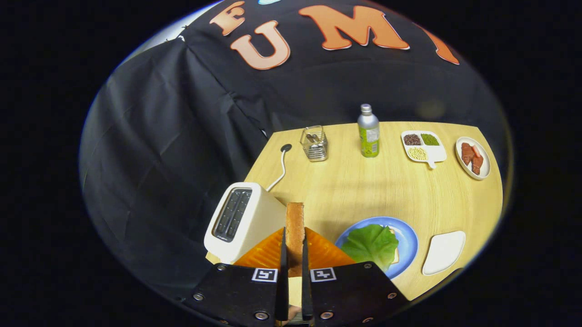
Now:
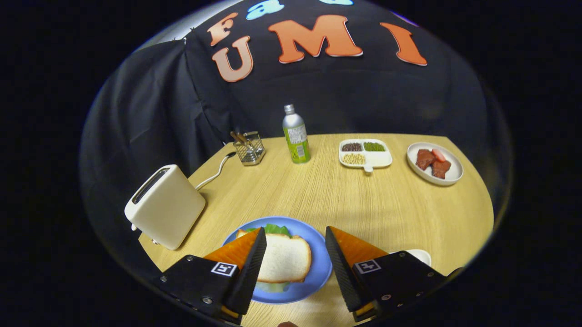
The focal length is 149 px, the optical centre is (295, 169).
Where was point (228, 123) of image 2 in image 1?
[263, 110]
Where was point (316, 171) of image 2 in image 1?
[388, 166]
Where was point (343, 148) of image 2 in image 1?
[405, 141]
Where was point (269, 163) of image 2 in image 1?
[338, 158]
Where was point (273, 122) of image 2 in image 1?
[321, 108]
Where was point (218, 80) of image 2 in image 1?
[245, 69]
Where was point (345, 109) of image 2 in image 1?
[396, 97]
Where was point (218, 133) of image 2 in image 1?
[256, 123]
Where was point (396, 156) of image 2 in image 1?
[447, 150]
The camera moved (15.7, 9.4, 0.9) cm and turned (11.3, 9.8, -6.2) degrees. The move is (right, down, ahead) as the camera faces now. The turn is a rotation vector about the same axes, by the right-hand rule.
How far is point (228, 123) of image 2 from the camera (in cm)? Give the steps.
In image 1: (263, 110)
Lens distortion: too large to triangulate
Estimated depth ~ 95.1 cm
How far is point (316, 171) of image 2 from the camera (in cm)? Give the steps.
In image 1: (388, 166)
Lens distortion: too large to triangulate
Estimated depth ~ 42.6 cm
